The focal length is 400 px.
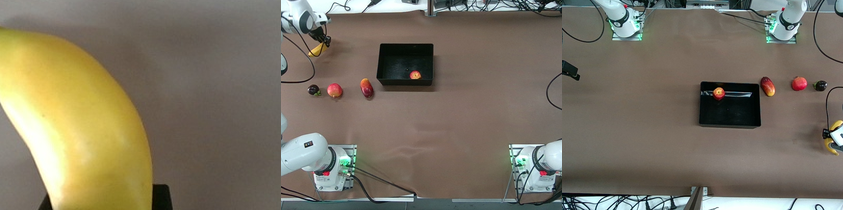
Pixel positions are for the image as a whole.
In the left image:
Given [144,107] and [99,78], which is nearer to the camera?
[99,78]

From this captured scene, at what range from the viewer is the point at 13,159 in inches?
8.26

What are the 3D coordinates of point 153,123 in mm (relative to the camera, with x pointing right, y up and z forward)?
(6, -9, 200)

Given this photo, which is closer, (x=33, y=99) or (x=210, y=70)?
(x=33, y=99)

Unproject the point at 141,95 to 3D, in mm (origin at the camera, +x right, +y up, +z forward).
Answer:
(0, 5, 196)

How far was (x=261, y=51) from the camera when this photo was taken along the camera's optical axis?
0.611 ft

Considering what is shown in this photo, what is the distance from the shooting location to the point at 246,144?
7.85 inches

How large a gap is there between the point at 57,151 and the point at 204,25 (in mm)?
93

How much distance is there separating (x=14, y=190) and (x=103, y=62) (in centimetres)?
8.3

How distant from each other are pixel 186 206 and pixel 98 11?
0.107m

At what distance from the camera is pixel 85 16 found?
0.187 metres

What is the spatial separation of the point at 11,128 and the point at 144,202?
0.096 metres

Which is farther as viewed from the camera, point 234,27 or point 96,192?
point 234,27

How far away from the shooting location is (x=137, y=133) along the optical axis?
0.141 meters

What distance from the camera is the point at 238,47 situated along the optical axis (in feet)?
0.612

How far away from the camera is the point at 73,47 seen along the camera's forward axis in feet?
0.474

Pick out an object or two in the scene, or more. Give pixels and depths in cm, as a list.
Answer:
- banana (77, 146): 13.2 cm

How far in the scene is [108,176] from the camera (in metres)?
0.133
